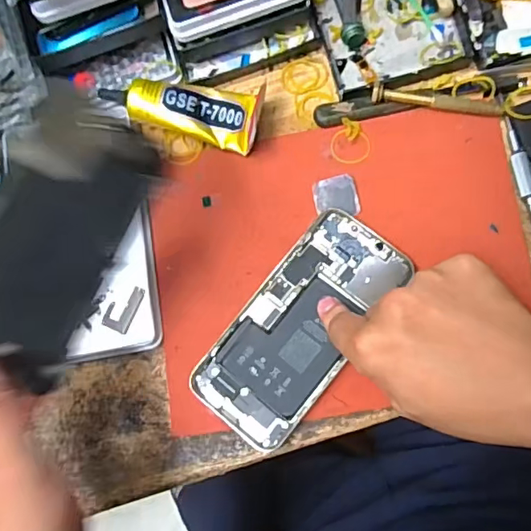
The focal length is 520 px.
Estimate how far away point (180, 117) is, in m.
0.36
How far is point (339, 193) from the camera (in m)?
0.36
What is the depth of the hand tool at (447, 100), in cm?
36.2
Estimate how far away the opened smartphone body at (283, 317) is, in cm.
35.1
